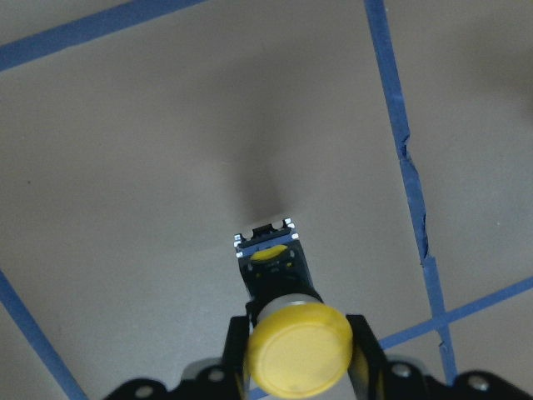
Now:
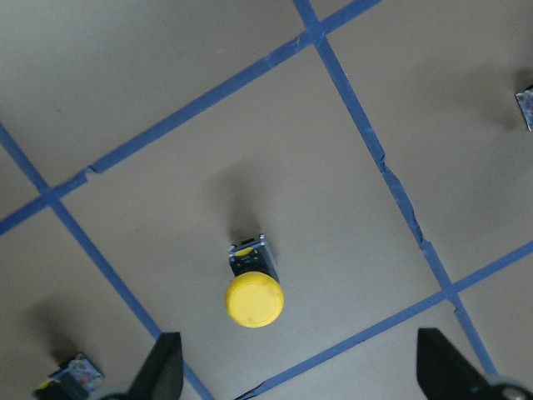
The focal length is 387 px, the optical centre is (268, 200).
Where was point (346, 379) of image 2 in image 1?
out of view
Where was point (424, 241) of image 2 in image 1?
[428, 256]
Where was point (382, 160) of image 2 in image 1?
[404, 142]
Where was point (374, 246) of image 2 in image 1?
[367, 254]
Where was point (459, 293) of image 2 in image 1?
[450, 325]
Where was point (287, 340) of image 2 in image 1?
hidden
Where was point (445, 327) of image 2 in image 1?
[427, 361]
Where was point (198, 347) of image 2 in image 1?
[102, 363]
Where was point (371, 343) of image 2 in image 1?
hidden
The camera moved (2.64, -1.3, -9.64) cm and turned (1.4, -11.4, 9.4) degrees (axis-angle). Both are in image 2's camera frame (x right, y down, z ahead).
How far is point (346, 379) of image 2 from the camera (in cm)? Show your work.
In image 1: out of view, so can't triangulate
Depth ≈ 35.6 cm
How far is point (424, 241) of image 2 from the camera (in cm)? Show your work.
In image 1: (428, 256)
Lens distortion: small
Without the rotation = (428, 256) rotated by (-1.4, 11.4, -9.4) degrees = (537, 236)
Shift in x = 537 - 424 = 113 px
Pixels from centre = 537 - 268 = 269 px
Depth = (focal length · move right - pixels from centre · move ahead) / shift = (387 · 2.64 - 269 · (-9.64)) / 113 = (1021.68 - (-2593.16)) / 113 = 3614.84 / 113 = 32.0 cm
